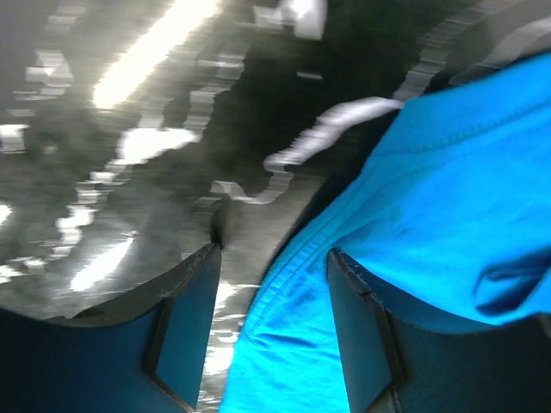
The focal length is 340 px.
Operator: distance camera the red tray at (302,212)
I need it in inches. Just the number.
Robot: No red tray in this image
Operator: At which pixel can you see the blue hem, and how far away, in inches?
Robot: (284,284), 6.2 in
